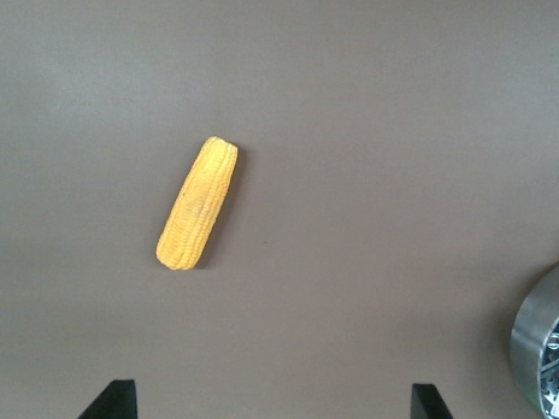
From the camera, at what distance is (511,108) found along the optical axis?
20.22 inches

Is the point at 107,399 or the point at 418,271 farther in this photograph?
the point at 418,271

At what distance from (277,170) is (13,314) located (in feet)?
1.23

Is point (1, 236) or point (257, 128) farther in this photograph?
point (1, 236)

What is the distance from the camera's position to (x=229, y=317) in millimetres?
570

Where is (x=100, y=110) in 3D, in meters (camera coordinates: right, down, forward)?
(-0.205, -0.114, 0.553)

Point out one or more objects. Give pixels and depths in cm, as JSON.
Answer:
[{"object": "corn", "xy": [198, 219], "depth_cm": 51.6}]

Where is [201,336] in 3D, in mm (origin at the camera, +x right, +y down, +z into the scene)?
(-95, 157, 575)

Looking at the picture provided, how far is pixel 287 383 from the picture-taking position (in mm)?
573

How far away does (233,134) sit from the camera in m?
0.54

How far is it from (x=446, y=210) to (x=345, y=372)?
233 mm

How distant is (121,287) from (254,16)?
0.35 m

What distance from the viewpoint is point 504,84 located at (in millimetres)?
511

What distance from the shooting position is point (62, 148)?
56.3cm

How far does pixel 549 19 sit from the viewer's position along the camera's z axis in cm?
50.0

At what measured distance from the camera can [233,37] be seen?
531mm

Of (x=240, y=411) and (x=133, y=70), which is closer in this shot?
(x=133, y=70)

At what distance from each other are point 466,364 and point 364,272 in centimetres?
17.2
